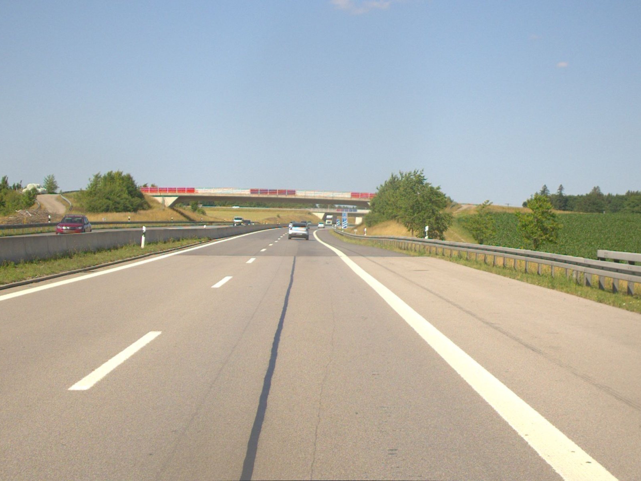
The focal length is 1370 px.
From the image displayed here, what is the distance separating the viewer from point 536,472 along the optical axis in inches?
325

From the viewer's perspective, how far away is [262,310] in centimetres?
2229

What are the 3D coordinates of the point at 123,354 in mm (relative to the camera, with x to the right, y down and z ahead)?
(-2130, 1228, 14825)

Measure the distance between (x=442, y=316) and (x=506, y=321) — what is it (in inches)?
58.2

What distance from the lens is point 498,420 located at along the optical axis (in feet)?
33.7

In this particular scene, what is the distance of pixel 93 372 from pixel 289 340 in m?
3.77

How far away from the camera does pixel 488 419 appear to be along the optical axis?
34.3ft

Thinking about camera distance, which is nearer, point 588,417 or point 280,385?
point 588,417

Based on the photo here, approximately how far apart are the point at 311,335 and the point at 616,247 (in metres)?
13.3

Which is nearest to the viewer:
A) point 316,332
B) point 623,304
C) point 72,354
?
point 72,354

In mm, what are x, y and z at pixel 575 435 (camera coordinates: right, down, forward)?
(1779, 1353, 9573)

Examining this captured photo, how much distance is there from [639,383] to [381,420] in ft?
12.1

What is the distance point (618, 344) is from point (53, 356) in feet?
22.3

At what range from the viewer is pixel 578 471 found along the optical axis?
8.55m

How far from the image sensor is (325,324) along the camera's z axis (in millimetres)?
19198

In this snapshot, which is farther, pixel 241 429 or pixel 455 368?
pixel 455 368

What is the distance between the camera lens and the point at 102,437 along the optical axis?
9391mm

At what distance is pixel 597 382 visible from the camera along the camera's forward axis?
12913mm

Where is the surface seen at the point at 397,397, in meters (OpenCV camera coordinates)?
(0.65, 1.32, 11.64)

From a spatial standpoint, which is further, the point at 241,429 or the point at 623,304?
the point at 623,304

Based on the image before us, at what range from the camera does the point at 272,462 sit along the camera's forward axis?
28.0 feet

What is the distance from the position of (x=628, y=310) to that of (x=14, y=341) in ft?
36.0

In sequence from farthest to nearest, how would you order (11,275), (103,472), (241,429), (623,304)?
(11,275) > (623,304) > (241,429) > (103,472)
